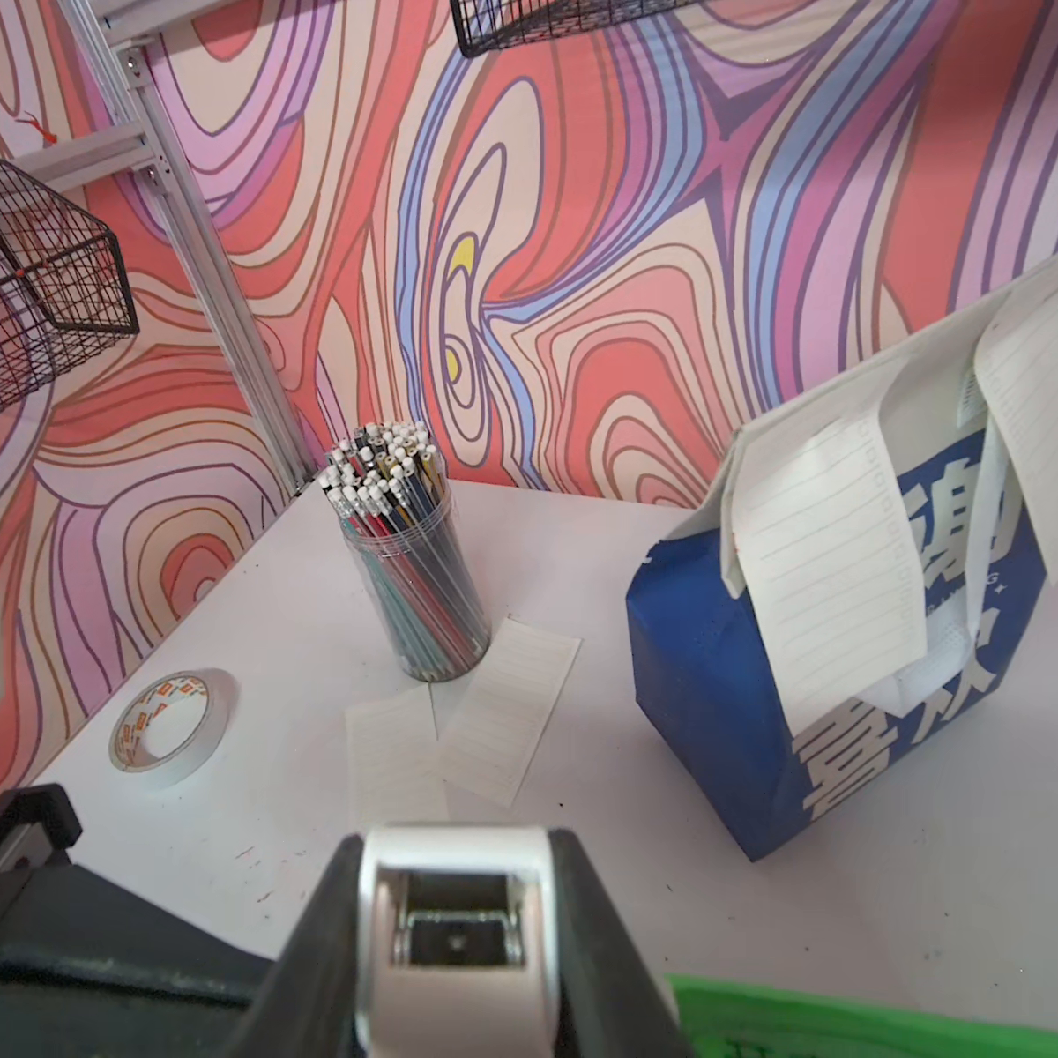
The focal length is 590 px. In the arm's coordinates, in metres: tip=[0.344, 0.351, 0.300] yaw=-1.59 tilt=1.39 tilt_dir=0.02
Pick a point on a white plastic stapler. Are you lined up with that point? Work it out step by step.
White plastic stapler: pixel (445, 849)
Spot straight below the gripper: (469, 865)
Gap right in the image ≈ -0.001 m
Gap up in the image ≈ -0.003 m
Image right, in the arm's axes = (cos(yaw), sin(yaw)) = (cos(-1.59), sin(-1.59)) = (-0.019, -1.000)
Image up, in the arm's axes = (-sin(yaw), cos(yaw)) = (1.000, -0.019)
Move = gap right × image right + gap up × image up = -0.001 × (-0.019, -1.000) + (-0.003) × (1.000, -0.019) = (-0.003, 0.001) m
Goal = tip + move = (0.344, 0.351) + (-0.003, 0.001) = (0.341, 0.352) m
Length of the move = √((-0.003)² + 0.001²) = 0.003 m
Lined up (within 0.02 m)? 0.003 < 0.02, so yes
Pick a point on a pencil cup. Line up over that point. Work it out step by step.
Pencil cup: pixel (425, 587)
Spot straight below the gripper: (469, 865)
Gap right in the image ≈ -0.071 m
Gap up in the image ≈ 0.270 m
Image right, in the arm's axes = (cos(yaw), sin(yaw)) = (cos(-1.59), sin(-1.59)) = (-0.019, -1.000)
Image up, in the arm's axes = (-sin(yaw), cos(yaw)) = (1.000, -0.019)
Move = gap right × image right + gap up × image up = -0.071 × (-0.019, -1.000) + 0.270 × (1.000, -0.019) = (0.271, 0.066) m
Goal = tip + move = (0.344, 0.351) + (0.271, 0.066) = (0.615, 0.417) m
Length of the move = √(0.271² + 0.066²) = 0.279 m
Lined up already (within 0.02 m)? 0.279 ≥ 0.02, so no
